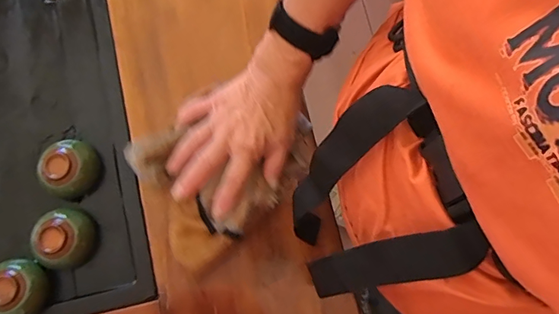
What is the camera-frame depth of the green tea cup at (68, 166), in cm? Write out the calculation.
Edges: (36, 169), (101, 169)
True span across the line of sight ≈ 7.0 cm
Span in the image = 101 - 36 = 65 px
Focal length ≈ 440 px
Distance from the camera = focal length · true span / span in the image = 440 · 7.0 / 65 = 47.4 cm
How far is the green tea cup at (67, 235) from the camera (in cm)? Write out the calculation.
Edges: (30, 238), (96, 238)
True span across the line of sight ≈ 6.9 cm
Span in the image = 96 - 30 = 66 px
Distance from the camera = focal length · true span / span in the image = 440 · 6.9 / 66 = 46.0 cm
